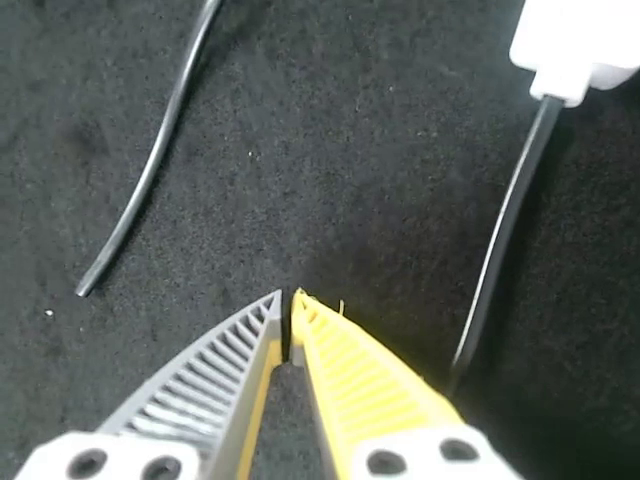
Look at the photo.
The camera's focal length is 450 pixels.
distance from camera to the spot at (601,73) (cm): 10.6
the spot at (18,263) distance to camera (cm): 16.6
the spot at (479,266)/the spot at (227,406) farther from lens: spot at (479,266)
which nearer the spot at (530,286) or the spot at (71,22): spot at (530,286)
depth to the spot at (413,217) (cm): 12.9
